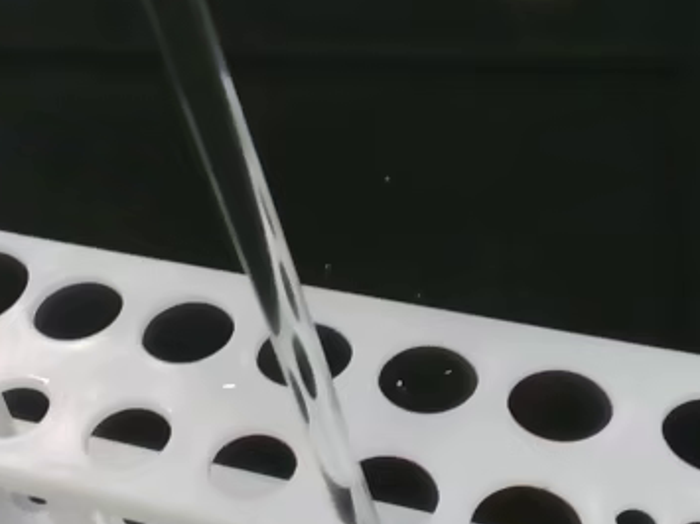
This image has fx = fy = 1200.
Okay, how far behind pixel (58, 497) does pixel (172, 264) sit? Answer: Roughly 4.5 cm.
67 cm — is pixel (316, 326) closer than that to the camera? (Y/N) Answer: Y.
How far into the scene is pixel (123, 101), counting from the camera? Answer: Roughly 50.4 cm.
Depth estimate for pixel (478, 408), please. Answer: Roughly 25.4 cm.
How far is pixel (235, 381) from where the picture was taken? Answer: Roughly 26.3 cm.
